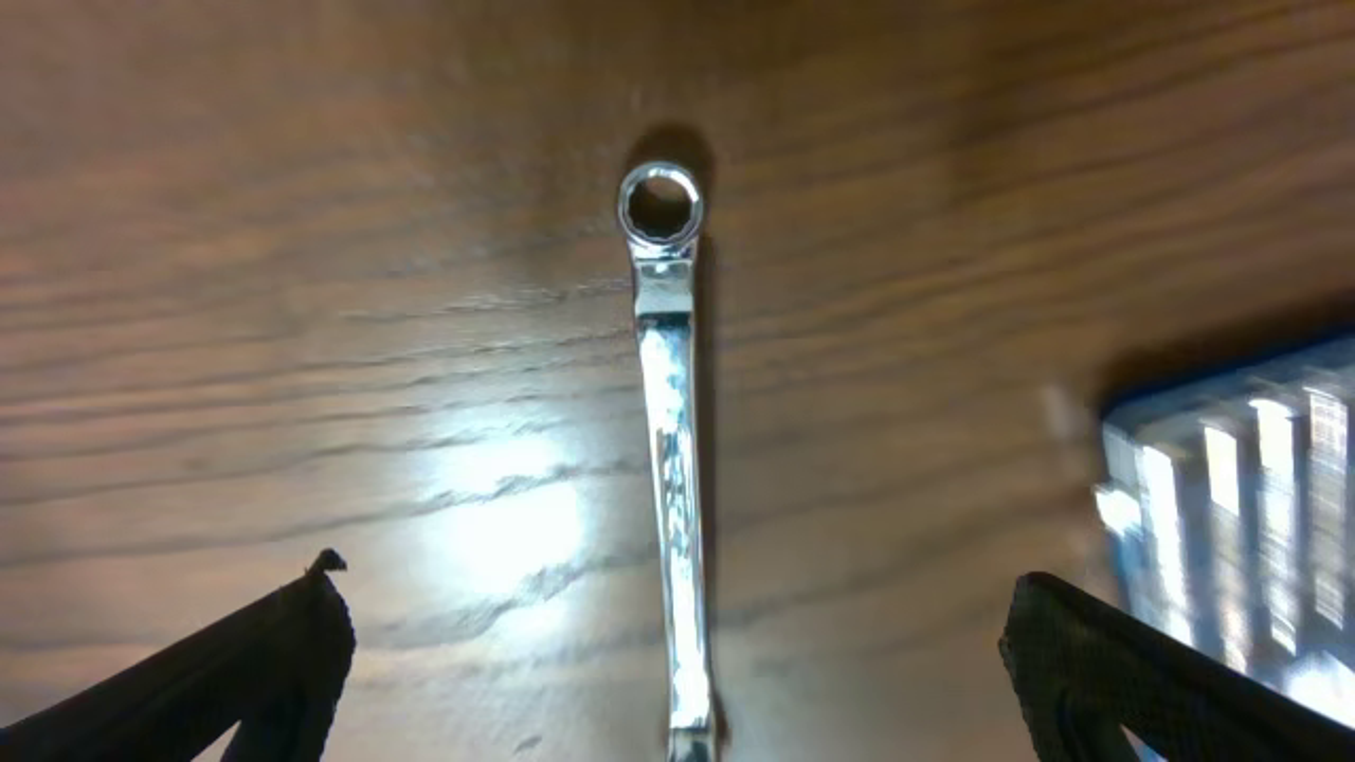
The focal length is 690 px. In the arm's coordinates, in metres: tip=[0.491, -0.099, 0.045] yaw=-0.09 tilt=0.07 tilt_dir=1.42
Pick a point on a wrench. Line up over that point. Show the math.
Wrench: at (667, 424)
Where the gripper would land: (671, 455)
Gap right in the image: about -0.001 m
Gap up in the image: about 0.008 m
Image right, in the arm's axes = (cos(yaw), sin(yaw)) = (cos(-0.09), sin(-0.09)) = (0.996, -0.090)
Image up, in the arm's axes = (-sin(yaw), cos(yaw)) = (0.090, 0.996)
Move = gap right * image right + gap up * image up = -0.001 * (0.996, -0.090) + 0.008 * (0.090, 0.996) = (0.000, 0.008) m
New position = tip + move = (0.491, -0.099) + (0.000, 0.008) = (0.491, -0.091) m
Length of the move = sqrt(0.000^2 + 0.008^2) = 0.008 m
Lined up to begin with (within 0.02 m)? 0.008 < 0.02, so yes
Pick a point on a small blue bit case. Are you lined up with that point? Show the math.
Small blue bit case: at (1241, 509)
Where the gripper would land: (671, 455)
Gap right in the image: about 0.118 m
Gap up in the image: about -0.008 m
Image right, in the arm's axes = (cos(yaw), sin(yaw)) = (cos(-0.09), sin(-0.09)) = (0.996, -0.090)
Image up, in the arm's axes = (-sin(yaw), cos(yaw)) = (0.090, 0.996)
Move = gap right * image right + gap up * image up = 0.118 * (0.996, -0.090) + (-0.008) * (0.090, 0.996) = (0.117, -0.019) m
New position = tip + move = (0.491, -0.099) + (0.117, -0.019) = (0.608, -0.118) m
Length of the move = sqrt(0.117^2 + (-0.019)^2) = 0.119 m
Lined up (within 0.02 m)? 0.119 >= 0.02, so no
